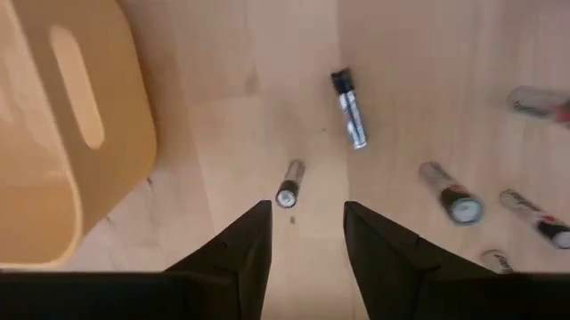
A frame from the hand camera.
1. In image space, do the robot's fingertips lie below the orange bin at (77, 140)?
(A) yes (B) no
A
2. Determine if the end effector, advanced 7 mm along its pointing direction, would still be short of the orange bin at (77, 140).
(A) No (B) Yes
B
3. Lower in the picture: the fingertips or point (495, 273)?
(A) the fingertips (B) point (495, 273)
B
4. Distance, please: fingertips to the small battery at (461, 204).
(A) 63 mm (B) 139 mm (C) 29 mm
A
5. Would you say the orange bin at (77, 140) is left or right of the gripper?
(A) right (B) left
B
